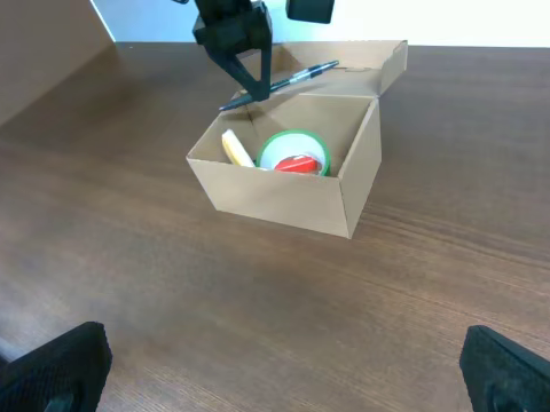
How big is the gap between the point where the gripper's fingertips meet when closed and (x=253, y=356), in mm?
295

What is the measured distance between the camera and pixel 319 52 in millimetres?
554

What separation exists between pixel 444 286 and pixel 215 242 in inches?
10.61

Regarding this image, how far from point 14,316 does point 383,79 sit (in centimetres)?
55.3

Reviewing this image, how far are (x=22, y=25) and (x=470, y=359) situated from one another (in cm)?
109.3

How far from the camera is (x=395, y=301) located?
0.364 m

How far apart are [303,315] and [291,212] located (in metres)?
0.119

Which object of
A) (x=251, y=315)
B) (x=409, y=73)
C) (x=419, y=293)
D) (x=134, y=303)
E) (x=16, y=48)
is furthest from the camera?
(x=16, y=48)

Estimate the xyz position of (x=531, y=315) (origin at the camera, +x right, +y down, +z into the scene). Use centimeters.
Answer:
(22.9, 9.8, 32.3)

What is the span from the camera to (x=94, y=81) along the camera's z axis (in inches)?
36.18

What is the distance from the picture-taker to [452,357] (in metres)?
0.318

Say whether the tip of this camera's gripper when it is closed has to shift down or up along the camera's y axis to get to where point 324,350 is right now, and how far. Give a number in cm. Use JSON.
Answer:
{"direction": "down", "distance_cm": 10.3}

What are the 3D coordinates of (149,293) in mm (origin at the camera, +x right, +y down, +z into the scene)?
(-150, 105, 450)

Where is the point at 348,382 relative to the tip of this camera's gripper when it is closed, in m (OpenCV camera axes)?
(0.063, 0.123, 0.233)

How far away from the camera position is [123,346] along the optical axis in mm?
412

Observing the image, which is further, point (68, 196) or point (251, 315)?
point (68, 196)

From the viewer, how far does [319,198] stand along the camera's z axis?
0.394 m

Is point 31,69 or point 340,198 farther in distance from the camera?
point 31,69

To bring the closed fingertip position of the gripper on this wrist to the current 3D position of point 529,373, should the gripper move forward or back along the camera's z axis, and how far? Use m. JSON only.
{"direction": "back", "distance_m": 0.027}

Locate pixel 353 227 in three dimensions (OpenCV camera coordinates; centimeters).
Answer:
(9.2, 2.5, 43.1)

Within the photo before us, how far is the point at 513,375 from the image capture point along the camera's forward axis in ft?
0.238

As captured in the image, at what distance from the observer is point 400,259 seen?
1.289ft

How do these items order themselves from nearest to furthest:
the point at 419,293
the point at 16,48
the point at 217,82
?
the point at 419,293 < the point at 217,82 < the point at 16,48

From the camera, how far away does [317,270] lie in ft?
1.348

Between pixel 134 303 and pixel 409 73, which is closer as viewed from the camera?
pixel 134 303

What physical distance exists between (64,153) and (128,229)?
0.990ft

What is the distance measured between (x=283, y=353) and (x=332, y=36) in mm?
620
